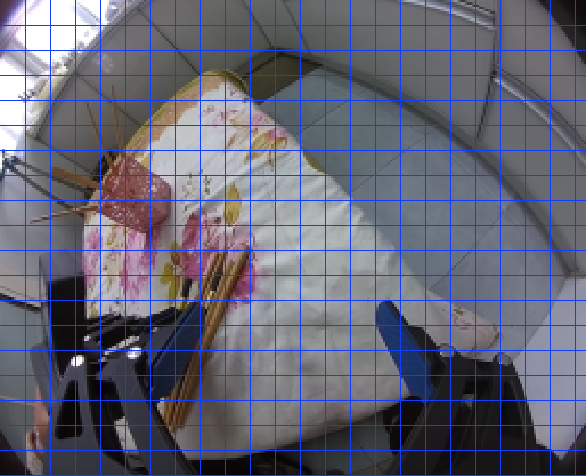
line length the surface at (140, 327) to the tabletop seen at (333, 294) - 18.1 cm
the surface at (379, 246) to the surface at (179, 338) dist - 15.4 cm
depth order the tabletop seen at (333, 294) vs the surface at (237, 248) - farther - the surface at (237, 248)
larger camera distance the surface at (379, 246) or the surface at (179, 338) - the surface at (379, 246)
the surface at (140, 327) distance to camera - 17.2 cm
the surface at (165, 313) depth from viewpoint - 19.9 cm
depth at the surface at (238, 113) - 33.4 cm
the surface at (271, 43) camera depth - 91.2 cm
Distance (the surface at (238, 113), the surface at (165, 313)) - 31.6 cm
